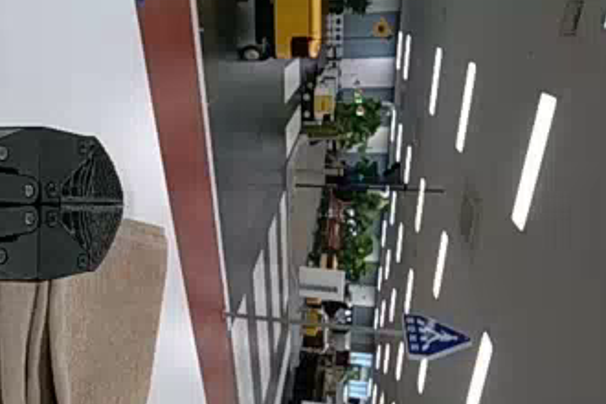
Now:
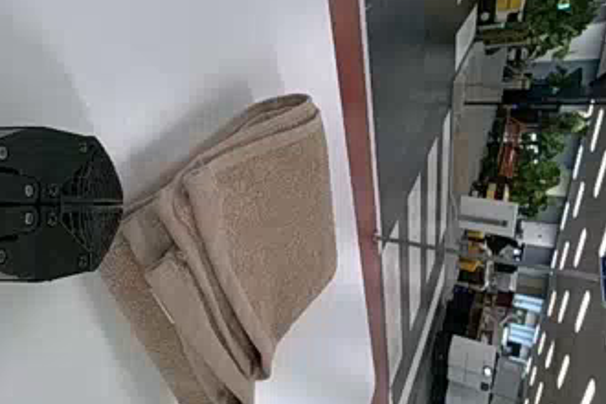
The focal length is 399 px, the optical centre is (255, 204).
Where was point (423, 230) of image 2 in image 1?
[268, 302]
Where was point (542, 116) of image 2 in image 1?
[356, 196]
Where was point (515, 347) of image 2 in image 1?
[355, 403]
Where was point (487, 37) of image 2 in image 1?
[309, 131]
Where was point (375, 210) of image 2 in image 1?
[223, 286]
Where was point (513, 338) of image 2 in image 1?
[352, 395]
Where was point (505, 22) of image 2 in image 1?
[322, 121]
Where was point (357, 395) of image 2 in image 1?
out of view
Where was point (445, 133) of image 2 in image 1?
[282, 209]
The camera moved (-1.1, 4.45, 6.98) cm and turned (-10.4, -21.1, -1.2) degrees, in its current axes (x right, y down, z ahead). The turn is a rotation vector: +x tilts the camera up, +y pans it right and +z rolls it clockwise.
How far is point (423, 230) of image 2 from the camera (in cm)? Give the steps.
Same point in image 1: (268, 302)
Lens distortion: small
Without the rotation = (268, 302) rotated by (10.4, 21.1, 1.2) degrees = (420, 234)
Shift in y = 234 − 230 = 4 px, too small to triangulate
Depth by eye ≈ 526.1 cm
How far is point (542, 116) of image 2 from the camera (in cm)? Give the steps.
Same point in image 1: (356, 196)
Lens distortion: small
Without the rotation = (356, 196) rotated by (10.4, 21.1, 1.2) degrees = (544, 117)
Shift in x = 544 − 542 = 2 px, too small to triangulate
Depth by eye ≈ 1116.1 cm
